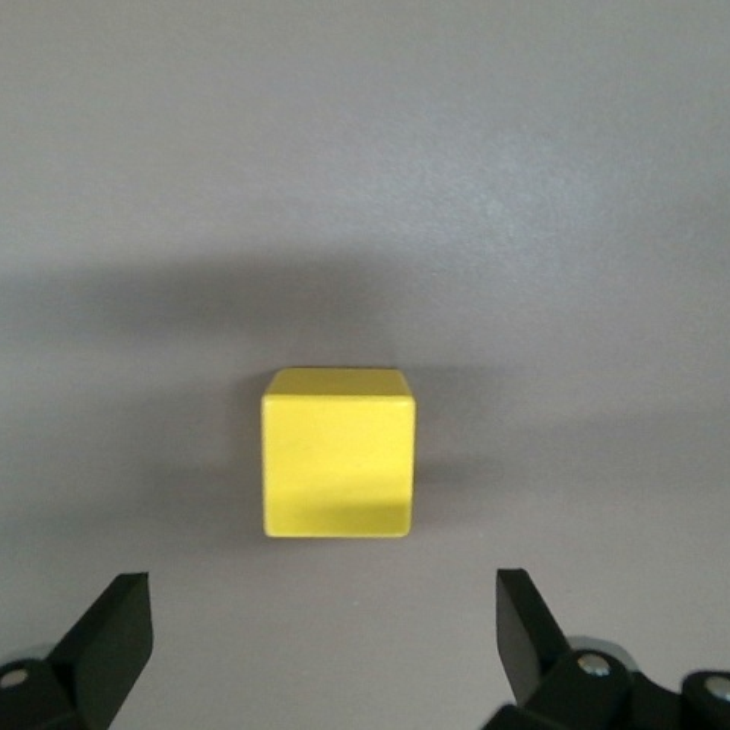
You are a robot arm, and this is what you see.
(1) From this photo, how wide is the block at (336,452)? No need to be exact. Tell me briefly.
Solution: The real width of the block at (336,452) is roughly 5 centimetres.
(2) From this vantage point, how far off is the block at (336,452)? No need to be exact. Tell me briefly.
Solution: The block at (336,452) has a depth from the camera of 20 centimetres.
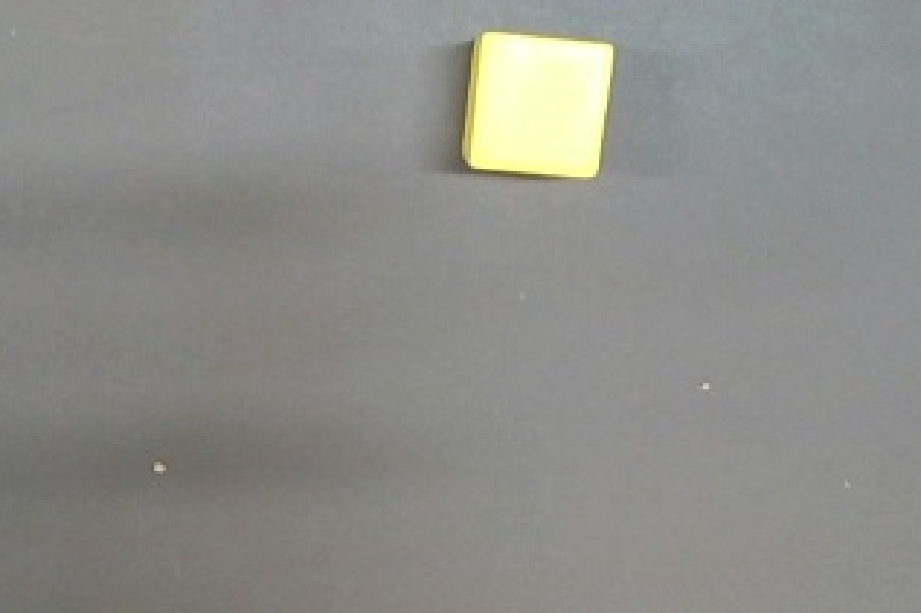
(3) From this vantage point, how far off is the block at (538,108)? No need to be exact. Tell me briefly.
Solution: The block at (538,108) has a depth from the camera of 42 centimetres.
